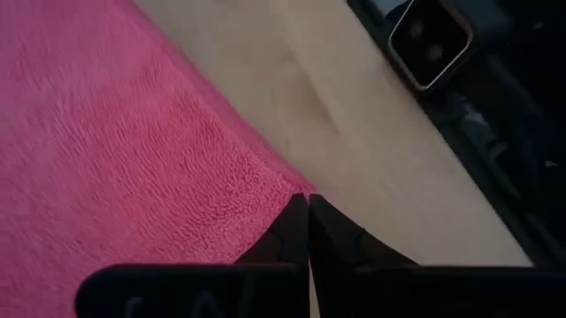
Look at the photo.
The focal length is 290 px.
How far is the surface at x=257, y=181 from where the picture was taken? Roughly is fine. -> About 154 mm.
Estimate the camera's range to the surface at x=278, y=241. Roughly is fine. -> About 68 mm.
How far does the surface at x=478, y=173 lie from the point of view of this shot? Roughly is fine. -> About 167 mm.
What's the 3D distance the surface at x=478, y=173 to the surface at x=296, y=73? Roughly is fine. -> About 127 mm.
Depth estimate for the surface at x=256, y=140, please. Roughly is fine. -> About 165 mm.
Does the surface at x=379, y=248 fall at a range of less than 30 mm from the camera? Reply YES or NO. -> NO.
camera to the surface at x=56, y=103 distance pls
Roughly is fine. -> About 164 mm.
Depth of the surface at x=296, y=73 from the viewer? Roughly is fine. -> About 189 mm.
